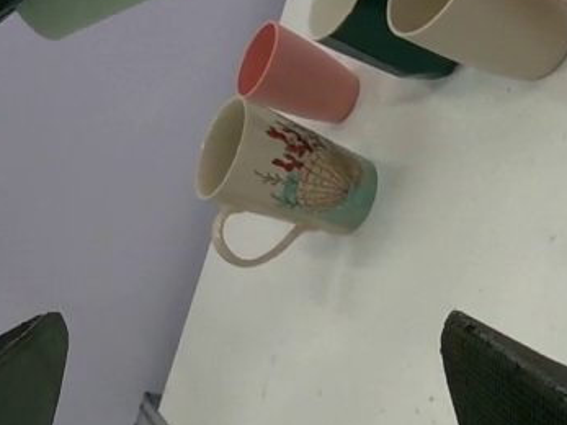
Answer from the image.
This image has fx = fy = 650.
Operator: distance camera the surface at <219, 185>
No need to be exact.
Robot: 22 inches
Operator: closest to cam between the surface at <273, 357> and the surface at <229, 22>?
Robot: the surface at <273, 357>
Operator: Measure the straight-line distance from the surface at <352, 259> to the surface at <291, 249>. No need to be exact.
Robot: 4 inches
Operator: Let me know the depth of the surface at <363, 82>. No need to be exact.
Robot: 25 inches
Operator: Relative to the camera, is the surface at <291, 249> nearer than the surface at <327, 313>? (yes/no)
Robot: no
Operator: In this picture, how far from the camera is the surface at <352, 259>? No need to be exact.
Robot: 22 inches
